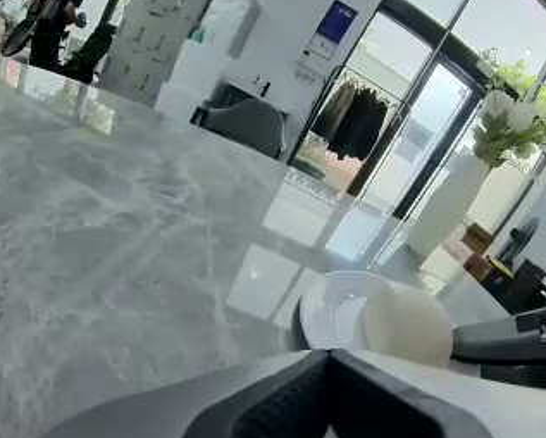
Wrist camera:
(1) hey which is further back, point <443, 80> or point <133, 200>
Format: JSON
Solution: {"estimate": "point <443, 80>"}
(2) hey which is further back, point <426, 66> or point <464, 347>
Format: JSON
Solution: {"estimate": "point <426, 66>"}
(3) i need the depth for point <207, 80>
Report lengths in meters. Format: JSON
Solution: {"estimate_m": 2.52}
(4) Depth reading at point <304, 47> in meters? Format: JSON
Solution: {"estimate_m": 2.68}
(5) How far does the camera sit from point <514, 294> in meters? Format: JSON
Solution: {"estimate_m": 2.84}
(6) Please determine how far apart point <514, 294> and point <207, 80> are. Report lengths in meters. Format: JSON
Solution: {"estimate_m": 5.04}
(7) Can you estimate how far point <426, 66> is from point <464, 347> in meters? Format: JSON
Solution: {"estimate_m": 3.72}
